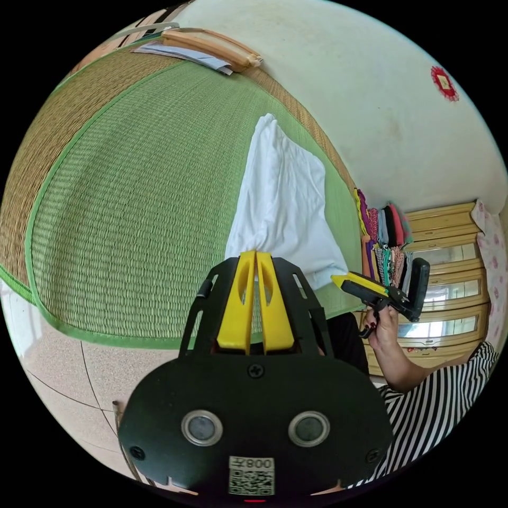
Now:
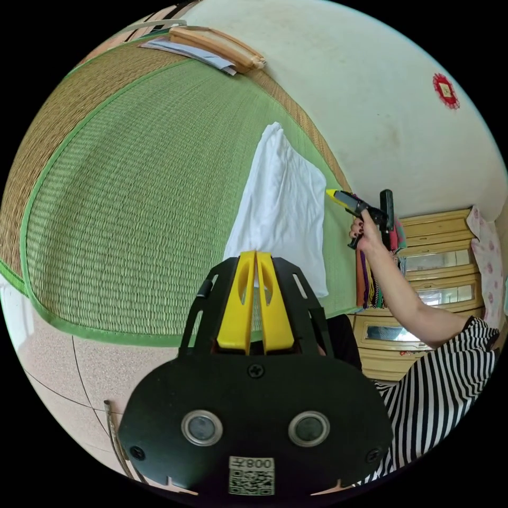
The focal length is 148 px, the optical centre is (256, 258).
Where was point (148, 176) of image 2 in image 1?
[147, 183]
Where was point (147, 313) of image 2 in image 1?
[151, 317]
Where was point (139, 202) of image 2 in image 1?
[140, 210]
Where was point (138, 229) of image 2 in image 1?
[139, 237]
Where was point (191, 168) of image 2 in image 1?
[189, 172]
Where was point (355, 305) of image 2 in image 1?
[362, 302]
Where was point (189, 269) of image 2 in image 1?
[190, 273]
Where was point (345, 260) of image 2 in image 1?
[350, 257]
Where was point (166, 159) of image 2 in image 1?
[165, 165]
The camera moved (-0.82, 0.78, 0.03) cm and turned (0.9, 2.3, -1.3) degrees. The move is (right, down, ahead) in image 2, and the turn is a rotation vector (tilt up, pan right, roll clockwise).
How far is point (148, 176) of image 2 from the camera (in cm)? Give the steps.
Same point in image 1: (147, 183)
Lens distortion: too large to triangulate
Depth ≈ 17.0 cm
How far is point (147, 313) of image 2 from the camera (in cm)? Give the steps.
Same point in image 1: (151, 317)
Lens distortion: too large to triangulate
Depth ≈ 15.6 cm
